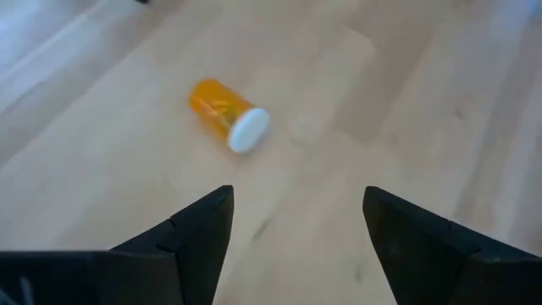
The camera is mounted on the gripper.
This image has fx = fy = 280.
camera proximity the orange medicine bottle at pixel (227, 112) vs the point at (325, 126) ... the orange medicine bottle at pixel (227, 112)
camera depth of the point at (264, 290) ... 22.0 cm
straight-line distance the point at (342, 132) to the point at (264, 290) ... 16.2 cm
